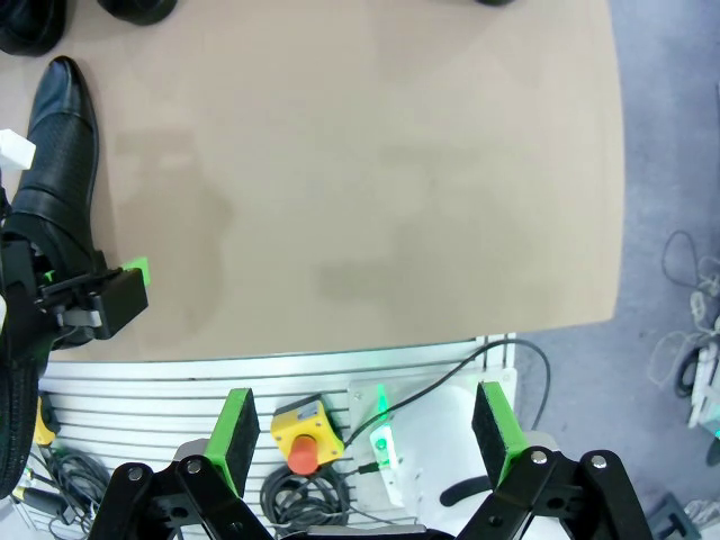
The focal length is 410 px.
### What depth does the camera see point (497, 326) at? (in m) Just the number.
0.389

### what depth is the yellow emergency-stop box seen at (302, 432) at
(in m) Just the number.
0.494

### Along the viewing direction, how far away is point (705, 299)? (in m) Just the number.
1.418

